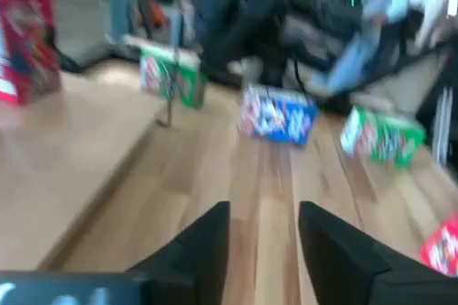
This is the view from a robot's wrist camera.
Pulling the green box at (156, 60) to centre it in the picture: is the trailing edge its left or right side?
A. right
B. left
B
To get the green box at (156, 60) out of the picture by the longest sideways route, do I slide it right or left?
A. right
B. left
A
